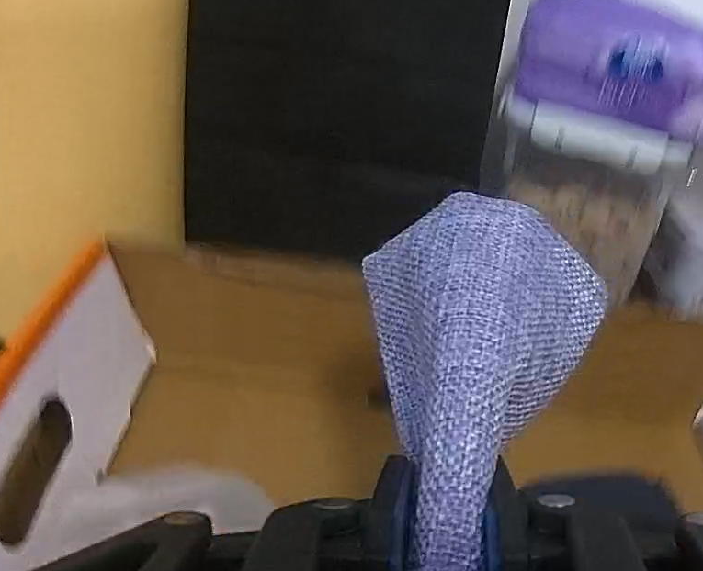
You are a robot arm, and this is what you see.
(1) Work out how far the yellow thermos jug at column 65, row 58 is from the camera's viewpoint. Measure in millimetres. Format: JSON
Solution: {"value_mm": 271}
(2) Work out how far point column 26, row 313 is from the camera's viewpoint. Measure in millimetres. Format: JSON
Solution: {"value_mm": 325}
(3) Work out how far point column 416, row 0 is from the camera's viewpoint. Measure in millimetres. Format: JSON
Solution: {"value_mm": 367}
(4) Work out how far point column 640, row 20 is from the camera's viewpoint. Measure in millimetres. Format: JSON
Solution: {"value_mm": 340}
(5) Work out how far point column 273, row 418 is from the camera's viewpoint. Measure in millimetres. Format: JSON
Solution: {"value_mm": 313}
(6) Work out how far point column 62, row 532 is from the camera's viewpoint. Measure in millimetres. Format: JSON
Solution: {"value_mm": 223}
